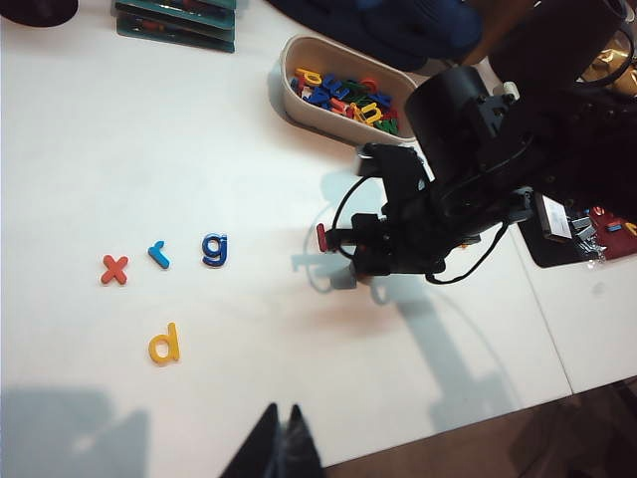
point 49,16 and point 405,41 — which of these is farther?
point 405,41

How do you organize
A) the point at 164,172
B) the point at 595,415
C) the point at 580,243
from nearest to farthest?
1. the point at 164,172
2. the point at 580,243
3. the point at 595,415

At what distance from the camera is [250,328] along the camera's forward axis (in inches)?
16.48

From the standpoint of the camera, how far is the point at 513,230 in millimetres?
619

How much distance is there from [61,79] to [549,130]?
1.453 feet

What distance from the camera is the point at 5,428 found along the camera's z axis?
31.9 cm

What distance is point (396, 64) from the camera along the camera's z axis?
2.136ft

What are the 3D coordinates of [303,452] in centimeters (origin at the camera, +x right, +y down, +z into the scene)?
(-0.4, 3.8, 8.1)

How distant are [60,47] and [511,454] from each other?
146.4cm

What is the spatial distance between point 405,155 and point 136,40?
32.6 cm

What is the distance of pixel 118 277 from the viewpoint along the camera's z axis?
38.8 cm

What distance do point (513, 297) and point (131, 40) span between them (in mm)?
538

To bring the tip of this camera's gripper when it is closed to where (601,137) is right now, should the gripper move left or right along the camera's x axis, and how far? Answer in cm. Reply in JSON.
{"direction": "right", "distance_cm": 14.6}

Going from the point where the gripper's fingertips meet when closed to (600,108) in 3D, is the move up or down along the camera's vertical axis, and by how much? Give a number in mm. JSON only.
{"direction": "up", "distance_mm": 105}

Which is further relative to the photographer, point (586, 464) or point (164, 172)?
point (586, 464)

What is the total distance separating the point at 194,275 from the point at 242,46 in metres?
0.308

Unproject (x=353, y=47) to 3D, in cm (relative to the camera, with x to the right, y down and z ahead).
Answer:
(3.7, -26.7, 62.7)

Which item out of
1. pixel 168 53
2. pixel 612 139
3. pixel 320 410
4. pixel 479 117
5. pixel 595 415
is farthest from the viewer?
pixel 595 415

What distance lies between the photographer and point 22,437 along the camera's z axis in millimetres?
320

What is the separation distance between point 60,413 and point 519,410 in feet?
1.453

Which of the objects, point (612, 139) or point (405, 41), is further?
point (405, 41)

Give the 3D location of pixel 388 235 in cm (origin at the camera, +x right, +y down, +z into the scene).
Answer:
(5.4, -0.4, 39.7)

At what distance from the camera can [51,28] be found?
465 millimetres

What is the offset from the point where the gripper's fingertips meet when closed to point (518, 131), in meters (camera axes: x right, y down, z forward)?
(0.119, -0.100, 0.166)

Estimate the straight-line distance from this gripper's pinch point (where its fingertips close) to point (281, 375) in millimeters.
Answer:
329

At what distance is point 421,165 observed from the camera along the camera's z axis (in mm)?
426

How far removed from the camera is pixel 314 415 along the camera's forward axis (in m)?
0.408
